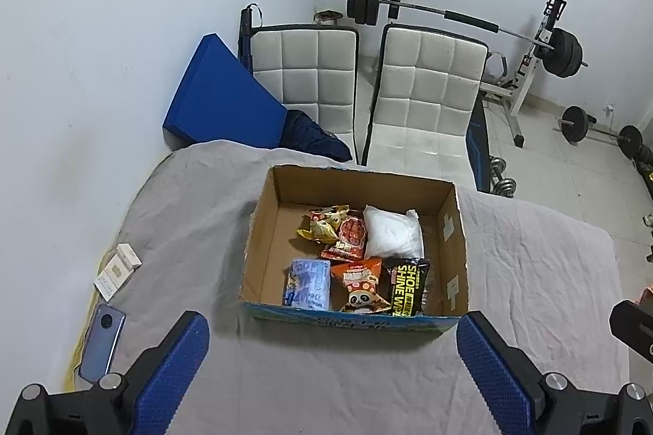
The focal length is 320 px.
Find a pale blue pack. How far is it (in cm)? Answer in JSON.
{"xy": [307, 283], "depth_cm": 51.4}
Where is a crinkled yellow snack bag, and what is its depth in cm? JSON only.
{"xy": [324, 223], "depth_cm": 56.1}
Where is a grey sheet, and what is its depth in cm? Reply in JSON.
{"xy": [329, 416], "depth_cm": 43.0}
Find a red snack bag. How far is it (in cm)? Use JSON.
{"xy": [348, 239], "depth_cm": 57.3}
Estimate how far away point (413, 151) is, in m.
1.18
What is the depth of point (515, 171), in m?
1.74
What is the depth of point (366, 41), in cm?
202.0
